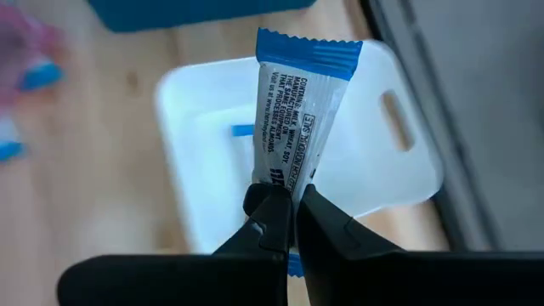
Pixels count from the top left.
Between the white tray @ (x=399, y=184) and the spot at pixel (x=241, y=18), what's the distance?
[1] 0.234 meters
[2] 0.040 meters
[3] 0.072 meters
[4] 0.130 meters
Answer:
[1] 0.234 meters
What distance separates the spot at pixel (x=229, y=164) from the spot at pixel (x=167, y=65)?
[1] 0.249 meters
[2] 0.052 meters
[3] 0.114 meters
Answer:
[3] 0.114 meters
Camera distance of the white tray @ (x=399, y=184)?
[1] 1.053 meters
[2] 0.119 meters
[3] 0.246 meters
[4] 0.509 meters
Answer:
[3] 0.246 meters
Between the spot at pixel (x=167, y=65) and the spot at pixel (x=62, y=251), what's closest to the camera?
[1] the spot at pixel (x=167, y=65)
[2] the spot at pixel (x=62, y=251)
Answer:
[2] the spot at pixel (x=62, y=251)
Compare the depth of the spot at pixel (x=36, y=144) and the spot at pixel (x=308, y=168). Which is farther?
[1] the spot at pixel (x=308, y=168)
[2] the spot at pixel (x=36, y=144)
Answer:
[2] the spot at pixel (x=36, y=144)
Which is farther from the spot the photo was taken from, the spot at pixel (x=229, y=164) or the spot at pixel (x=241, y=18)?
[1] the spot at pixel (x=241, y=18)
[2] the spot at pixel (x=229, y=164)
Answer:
[1] the spot at pixel (x=241, y=18)
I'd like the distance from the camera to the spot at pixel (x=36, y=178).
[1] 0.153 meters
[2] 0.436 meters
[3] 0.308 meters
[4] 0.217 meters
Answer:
[4] 0.217 meters
